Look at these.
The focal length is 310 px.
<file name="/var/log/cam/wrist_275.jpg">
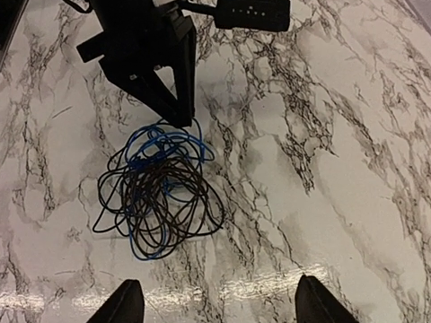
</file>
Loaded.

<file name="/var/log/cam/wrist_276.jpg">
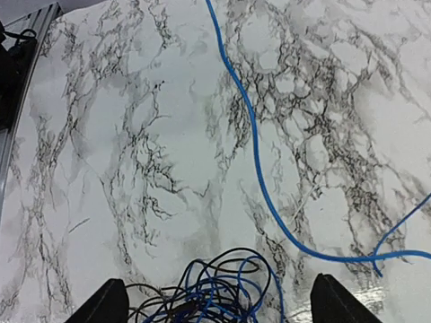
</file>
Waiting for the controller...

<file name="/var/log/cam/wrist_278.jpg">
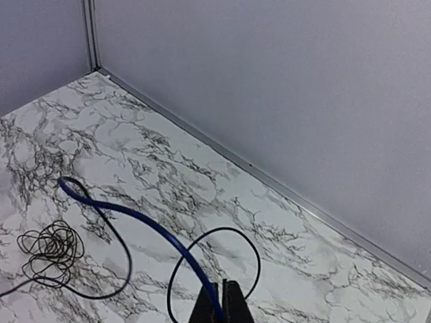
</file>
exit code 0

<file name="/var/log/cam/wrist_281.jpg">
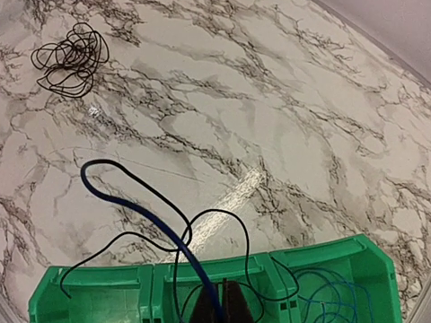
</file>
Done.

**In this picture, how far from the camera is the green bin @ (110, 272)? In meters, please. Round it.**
0.29

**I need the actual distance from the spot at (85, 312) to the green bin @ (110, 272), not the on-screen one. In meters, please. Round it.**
0.07

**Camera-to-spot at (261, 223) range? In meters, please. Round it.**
0.36

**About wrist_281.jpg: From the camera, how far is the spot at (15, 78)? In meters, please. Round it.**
0.42

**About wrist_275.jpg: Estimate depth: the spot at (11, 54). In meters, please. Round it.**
0.38

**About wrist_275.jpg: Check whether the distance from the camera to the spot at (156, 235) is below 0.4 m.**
Yes

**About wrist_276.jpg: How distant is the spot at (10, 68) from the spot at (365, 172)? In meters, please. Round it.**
0.50

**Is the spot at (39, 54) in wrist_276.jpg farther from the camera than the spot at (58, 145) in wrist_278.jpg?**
No

